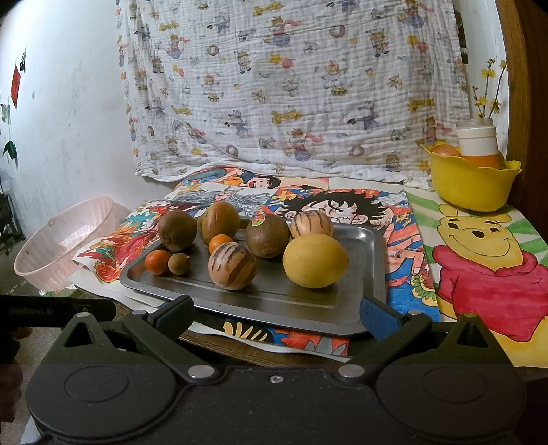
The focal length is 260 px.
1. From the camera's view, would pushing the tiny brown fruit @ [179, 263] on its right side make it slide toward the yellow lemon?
no
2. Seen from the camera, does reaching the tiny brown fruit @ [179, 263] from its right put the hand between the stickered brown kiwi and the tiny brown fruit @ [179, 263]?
yes
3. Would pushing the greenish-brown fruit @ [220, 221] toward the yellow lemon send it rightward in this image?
yes
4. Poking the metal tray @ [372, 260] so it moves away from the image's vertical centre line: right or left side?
left
